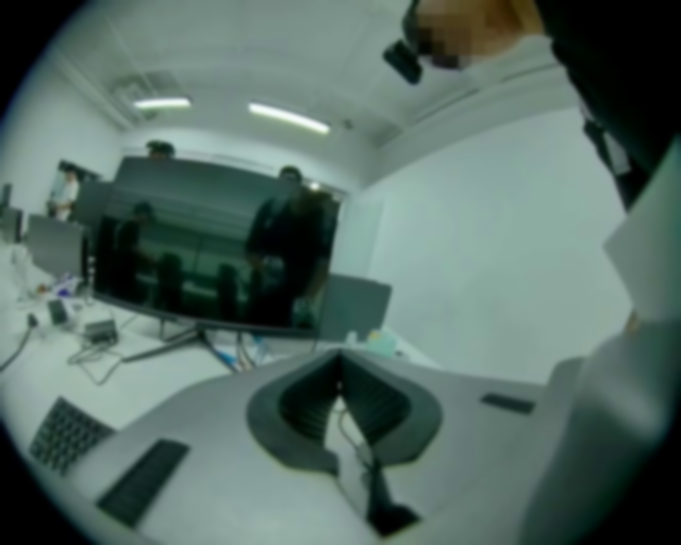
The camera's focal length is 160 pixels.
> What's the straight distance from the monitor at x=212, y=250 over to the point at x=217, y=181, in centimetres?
15.2 centimeters
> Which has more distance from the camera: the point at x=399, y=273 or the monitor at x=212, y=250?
The point at x=399, y=273
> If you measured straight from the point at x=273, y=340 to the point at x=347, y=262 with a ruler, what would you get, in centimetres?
243.4 centimeters
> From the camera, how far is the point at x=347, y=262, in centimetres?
285.5 centimeters
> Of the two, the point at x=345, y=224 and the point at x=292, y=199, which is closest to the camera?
The point at x=292, y=199
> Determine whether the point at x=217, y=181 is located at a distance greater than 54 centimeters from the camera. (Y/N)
N
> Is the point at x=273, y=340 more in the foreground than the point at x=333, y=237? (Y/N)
N
